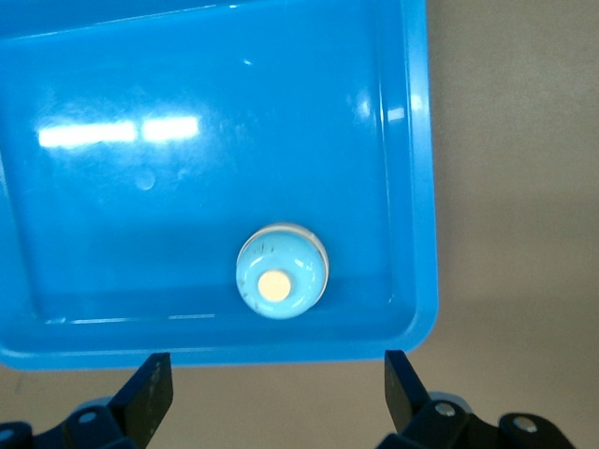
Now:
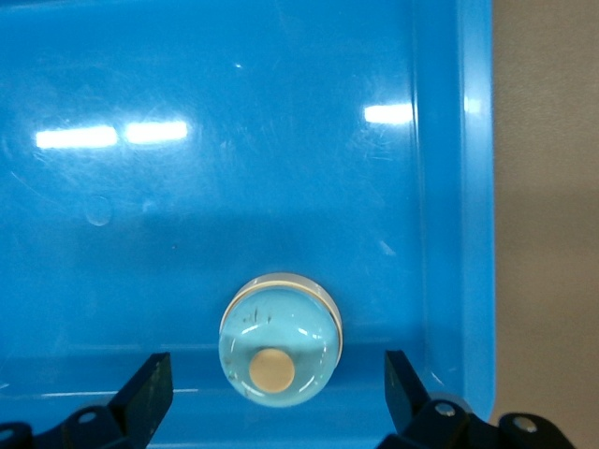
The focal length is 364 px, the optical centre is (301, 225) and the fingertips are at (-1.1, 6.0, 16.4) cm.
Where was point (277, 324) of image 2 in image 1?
[278, 255]
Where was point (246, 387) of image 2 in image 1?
[256, 300]
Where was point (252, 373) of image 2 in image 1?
[260, 288]
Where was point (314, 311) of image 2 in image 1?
[306, 247]
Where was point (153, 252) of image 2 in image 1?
[186, 208]
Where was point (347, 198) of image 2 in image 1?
[331, 167]
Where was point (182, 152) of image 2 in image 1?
[207, 133]
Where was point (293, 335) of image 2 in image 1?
[290, 262]
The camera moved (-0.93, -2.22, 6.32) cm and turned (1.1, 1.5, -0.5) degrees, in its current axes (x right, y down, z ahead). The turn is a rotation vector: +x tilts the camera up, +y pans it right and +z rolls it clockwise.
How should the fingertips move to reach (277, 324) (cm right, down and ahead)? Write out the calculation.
Same point in image 1: (278, 255)
Lens distortion: small
Corrected for the turn = (278, 255) rotated by (-1.1, -1.5, 0.5) degrees = (268, 262)
Shift in y = 262 - 324 = -62 px
Pixels from centre = 262 - 225 = 37 px
Depth = (focal length × move down - pixels from centre × move ahead) / shift = (364 × (-2.22) - 37 × 6.32) / (-62) = (-808.08 - 233.84) / (-62) = -1041.92 / (-62) = 16.8 cm
Right of the camera = (x - centre x) × depth / focal length = (277 - 301) × 16.8 / 364 = -1.1 cm
Down from the camera = (y - centre y) × depth / focal length = (324 - 225) × 16.8 / 364 = 4.6 cm
From the fingertips = (right, down, depth) - fingertips = (-1.1, 4.6, 16.8) - (-1.1, 6.0, 16.4) = (0.0, -1.4, 0.4) cm
Between the fingers? maybe
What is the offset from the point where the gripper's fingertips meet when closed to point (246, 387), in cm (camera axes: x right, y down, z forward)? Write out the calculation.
Same point in image 1: (256, 300)
Lens distortion: small
Corrected for the turn = (256, 300) rotated by (-1.1, -1.5, 0.5) degrees = (245, 307)
Shift in y = 307 - 387 = -80 px
Pixels from centre = 307 - 225 = 82 px
Depth = (focal length × move down - pixels from centre × move ahead) / shift = (364 × (-2.22) - 82 × 6.32) / (-80) = (-808.08 - 518.24) / (-80) = -1326.32 / (-80) = 16.6 cm
Right of the camera = (x - centre x) × depth / focal length = (246 - 301) × 16.6 / 364 = -2.5 cm
Down from the camera = (y - centre y) × depth / focal length = (387 - 225) × 16.6 / 364 = 7.4 cm
From the fingertips = (right, down, depth) - fingertips = (-2.5, 7.4, 16.6) - (-1.1, 6.0, 16.4) = (-1.4, 1.4, 0.2) cm
Between the fingers? maybe
